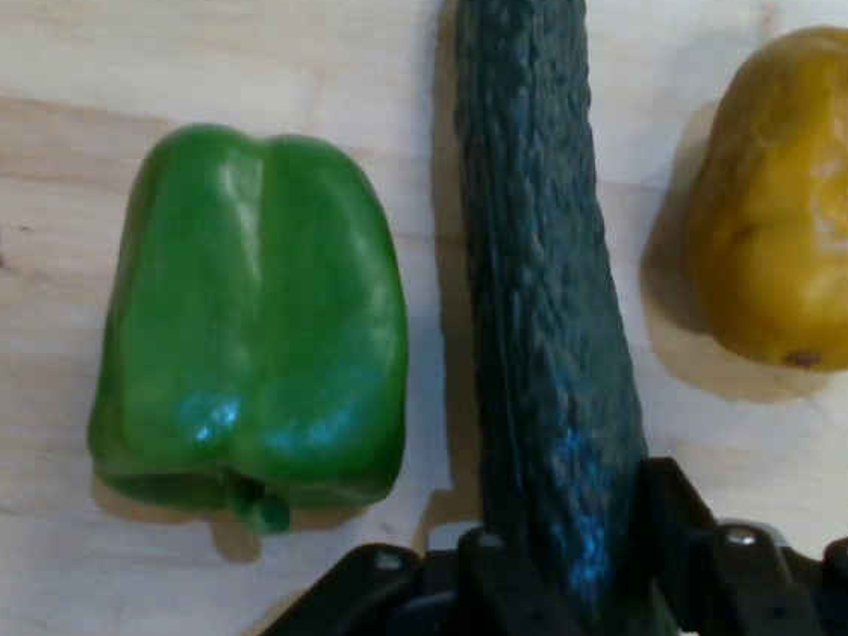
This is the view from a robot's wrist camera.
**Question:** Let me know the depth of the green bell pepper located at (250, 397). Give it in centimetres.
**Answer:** 17.5

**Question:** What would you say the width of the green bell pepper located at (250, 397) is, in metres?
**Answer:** 0.060

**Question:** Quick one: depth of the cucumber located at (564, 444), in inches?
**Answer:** 6.6

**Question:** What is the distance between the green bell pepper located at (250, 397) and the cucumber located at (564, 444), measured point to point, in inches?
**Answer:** 2.4

